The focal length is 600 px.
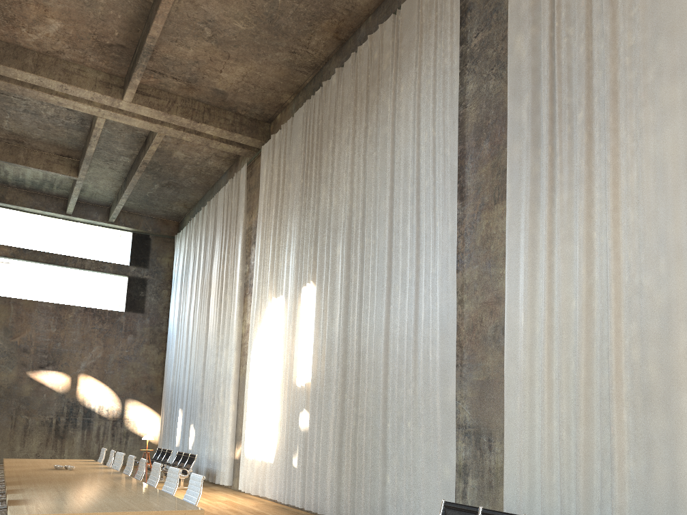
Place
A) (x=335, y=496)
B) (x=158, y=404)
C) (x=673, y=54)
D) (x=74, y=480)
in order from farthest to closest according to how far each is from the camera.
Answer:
(x=158, y=404) > (x=335, y=496) > (x=74, y=480) > (x=673, y=54)

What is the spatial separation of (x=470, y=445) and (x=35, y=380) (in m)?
17.9

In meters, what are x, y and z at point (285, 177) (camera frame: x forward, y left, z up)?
(14.19, 1.34, 1.82)

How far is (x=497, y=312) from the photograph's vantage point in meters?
7.47

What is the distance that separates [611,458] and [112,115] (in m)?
13.6

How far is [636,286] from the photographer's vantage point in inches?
224

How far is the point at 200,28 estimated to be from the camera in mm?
12708

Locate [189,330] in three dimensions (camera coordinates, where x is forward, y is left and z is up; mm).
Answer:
(19443, 5012, -2378)

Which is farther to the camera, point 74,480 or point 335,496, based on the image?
point 335,496

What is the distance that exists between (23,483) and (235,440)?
8.12 meters

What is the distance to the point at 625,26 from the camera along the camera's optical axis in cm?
648

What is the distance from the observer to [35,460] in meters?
10.8

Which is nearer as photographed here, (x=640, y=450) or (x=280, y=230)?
(x=640, y=450)

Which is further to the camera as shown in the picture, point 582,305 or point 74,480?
point 74,480

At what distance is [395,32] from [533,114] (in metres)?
4.14

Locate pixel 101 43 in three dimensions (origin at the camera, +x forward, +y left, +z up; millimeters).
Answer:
(13298, 5071, 4432)

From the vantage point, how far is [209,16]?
12353 millimetres

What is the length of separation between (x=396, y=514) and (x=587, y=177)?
16.8 ft

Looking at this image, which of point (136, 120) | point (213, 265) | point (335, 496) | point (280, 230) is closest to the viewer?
point (335, 496)

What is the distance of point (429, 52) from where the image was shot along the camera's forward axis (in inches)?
382

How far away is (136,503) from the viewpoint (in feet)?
18.2

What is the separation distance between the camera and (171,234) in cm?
2359

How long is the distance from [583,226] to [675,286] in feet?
4.06
